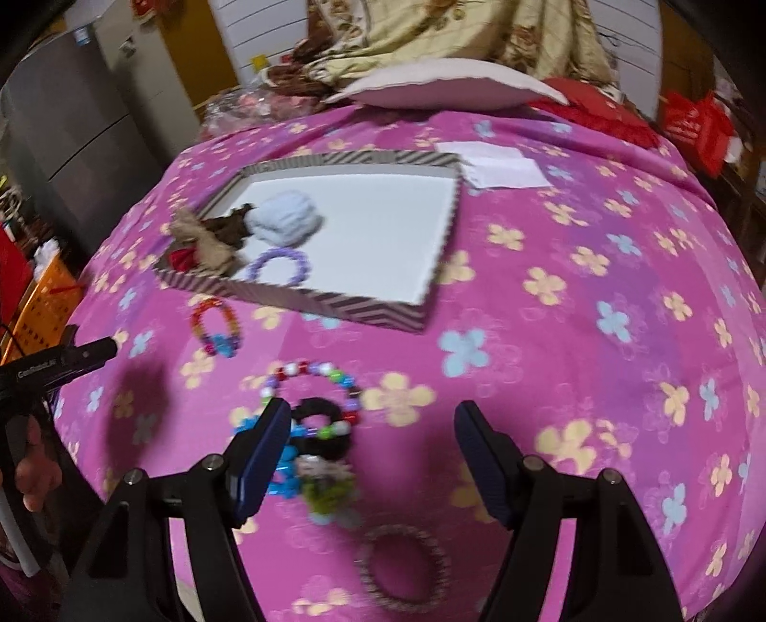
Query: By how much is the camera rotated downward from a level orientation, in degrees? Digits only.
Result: 54
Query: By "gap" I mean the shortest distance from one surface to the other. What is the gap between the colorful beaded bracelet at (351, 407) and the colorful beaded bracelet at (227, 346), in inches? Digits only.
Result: 1.9
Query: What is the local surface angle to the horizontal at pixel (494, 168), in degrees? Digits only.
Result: 11
